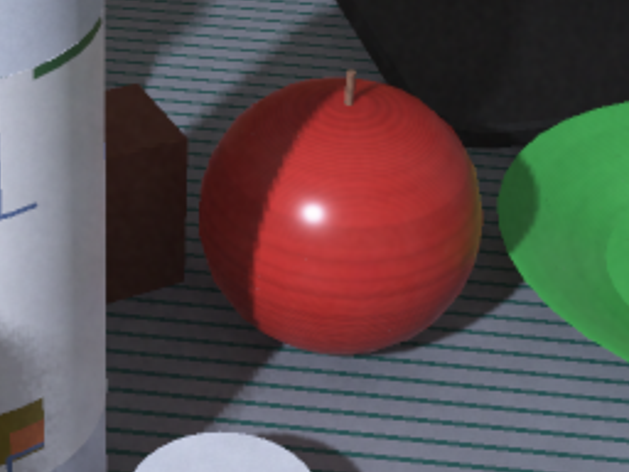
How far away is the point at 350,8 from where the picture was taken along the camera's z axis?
26.31 inches

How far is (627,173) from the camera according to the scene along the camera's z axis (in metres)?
0.582

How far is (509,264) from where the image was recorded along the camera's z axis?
55.2 centimetres

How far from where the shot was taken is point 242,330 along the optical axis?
1.697 feet

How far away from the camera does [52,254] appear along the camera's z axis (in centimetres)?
37.3
